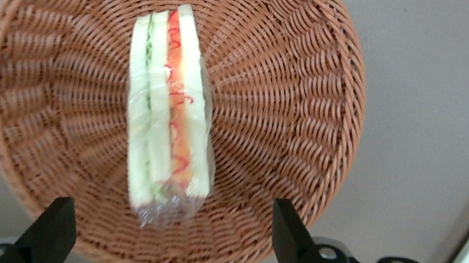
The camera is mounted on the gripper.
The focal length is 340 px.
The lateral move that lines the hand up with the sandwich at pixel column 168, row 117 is 0.8 centimetres to the left.
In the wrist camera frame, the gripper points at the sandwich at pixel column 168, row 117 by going up.
